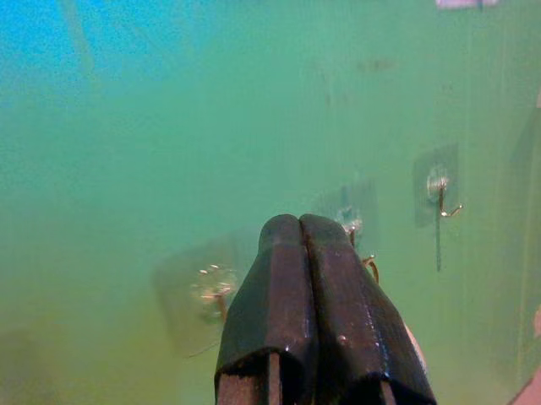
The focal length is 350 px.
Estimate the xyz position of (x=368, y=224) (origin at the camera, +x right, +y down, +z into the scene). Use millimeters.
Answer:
(68, 16, 245)

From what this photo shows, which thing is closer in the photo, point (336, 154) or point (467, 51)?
point (336, 154)

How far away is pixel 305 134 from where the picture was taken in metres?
0.20

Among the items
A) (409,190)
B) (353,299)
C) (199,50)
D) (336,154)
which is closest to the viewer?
(353,299)

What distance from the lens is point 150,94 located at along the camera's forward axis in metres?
0.16

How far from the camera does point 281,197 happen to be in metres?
0.20

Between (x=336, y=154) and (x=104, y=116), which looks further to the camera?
(x=336, y=154)

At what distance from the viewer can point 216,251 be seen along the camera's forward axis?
0.19 metres

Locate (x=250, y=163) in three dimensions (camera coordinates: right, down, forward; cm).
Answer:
(-1.2, -2.1, 18.8)

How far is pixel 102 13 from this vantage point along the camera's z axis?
0.14m

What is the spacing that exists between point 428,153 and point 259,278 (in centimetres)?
24.0

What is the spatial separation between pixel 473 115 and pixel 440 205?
0.08 metres

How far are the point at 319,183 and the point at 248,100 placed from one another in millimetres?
68

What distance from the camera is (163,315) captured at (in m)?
0.18

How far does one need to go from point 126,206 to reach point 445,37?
0.25 m

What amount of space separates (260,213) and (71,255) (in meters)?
0.10

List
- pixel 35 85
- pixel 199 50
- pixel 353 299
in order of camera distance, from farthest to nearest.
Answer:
pixel 199 50 > pixel 35 85 > pixel 353 299

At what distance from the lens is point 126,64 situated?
0.488ft

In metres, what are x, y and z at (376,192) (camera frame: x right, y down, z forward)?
(0.073, -0.007, 0.243)

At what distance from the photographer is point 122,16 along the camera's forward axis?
14.5cm

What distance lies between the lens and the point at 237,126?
0.18 metres

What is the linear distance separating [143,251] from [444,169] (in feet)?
0.79

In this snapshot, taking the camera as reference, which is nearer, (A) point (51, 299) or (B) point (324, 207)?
(A) point (51, 299)
